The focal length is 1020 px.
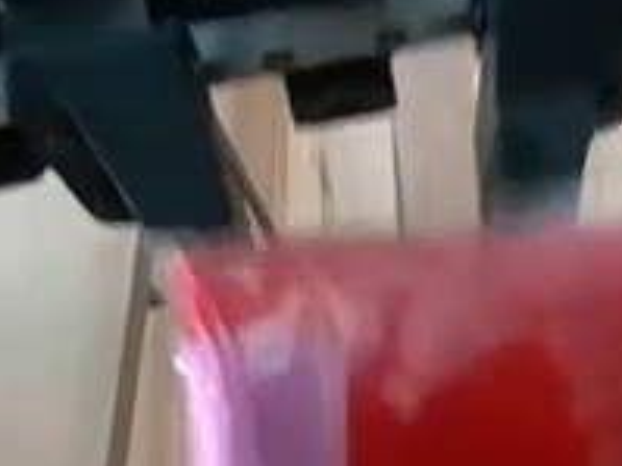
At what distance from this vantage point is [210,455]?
0.230 ft

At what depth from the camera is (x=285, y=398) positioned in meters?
0.068

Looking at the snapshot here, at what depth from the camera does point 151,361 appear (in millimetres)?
291

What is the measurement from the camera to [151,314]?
0.993ft

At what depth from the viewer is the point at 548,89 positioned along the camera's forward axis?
0.160 m

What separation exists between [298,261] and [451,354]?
1.3 cm

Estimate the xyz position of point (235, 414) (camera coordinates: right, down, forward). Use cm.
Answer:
(-0.5, 1.3, 6.9)

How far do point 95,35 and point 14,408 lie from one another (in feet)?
0.552

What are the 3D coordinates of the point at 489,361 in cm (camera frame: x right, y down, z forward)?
(1.2, 0.9, 6.8)

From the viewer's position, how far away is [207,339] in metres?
0.071

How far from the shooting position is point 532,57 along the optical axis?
16.1 centimetres

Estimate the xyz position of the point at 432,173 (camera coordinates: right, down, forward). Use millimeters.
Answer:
(60, -28, 501)

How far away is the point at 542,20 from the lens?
16.0 centimetres

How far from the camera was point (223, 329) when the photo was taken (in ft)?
0.233

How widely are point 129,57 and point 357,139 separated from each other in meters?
0.375

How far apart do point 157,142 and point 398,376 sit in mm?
100
